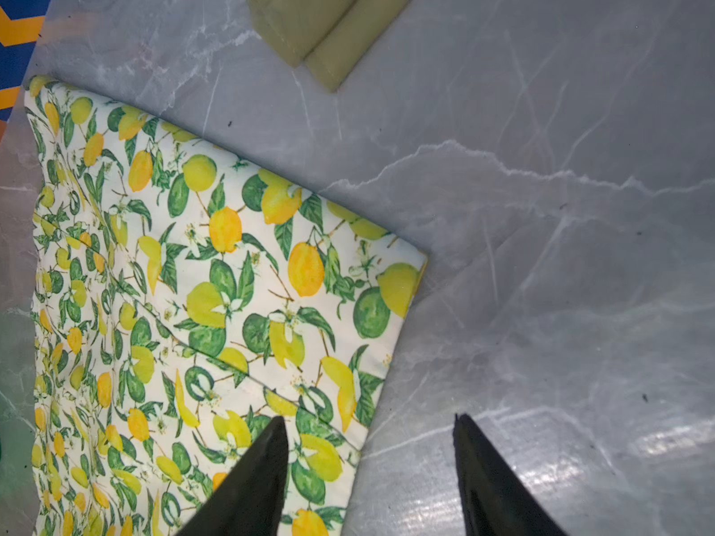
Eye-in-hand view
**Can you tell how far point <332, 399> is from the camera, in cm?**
14.7 centimetres

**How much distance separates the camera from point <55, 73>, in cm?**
26.9 centimetres

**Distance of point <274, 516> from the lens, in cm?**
8.6 centimetres

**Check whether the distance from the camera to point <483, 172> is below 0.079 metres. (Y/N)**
N

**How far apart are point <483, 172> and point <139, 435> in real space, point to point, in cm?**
25.5 centimetres

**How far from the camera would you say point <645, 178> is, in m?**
0.093 metres

